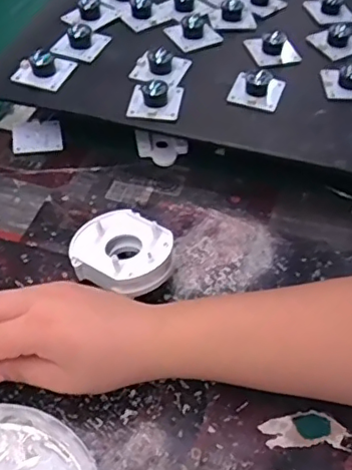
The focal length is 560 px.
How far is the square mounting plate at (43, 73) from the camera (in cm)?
49.2
